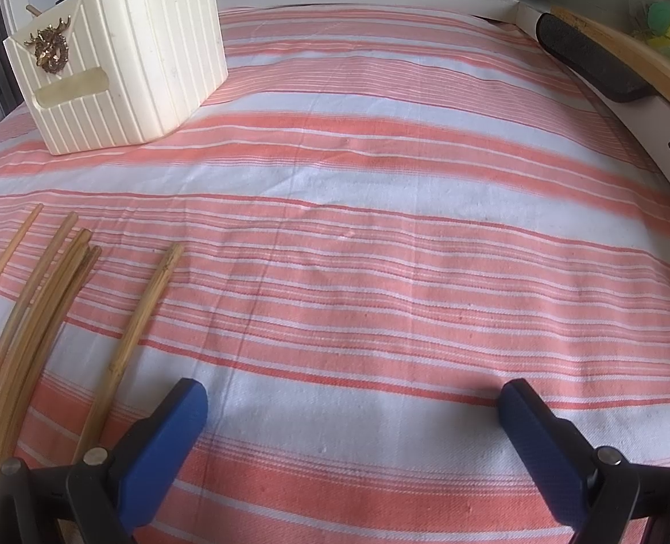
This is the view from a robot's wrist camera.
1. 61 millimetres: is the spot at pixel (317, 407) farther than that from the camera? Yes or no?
Yes.
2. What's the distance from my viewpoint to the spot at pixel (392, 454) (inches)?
About 3.7 inches.
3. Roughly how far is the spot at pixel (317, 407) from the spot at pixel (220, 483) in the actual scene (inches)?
Approximately 1.6 inches.
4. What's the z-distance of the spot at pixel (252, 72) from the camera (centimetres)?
Close to 27.3 centimetres.
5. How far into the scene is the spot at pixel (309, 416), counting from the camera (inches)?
About 4.1 inches.
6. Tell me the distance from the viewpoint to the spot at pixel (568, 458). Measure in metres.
Roughly 0.060 metres from the viewpoint.
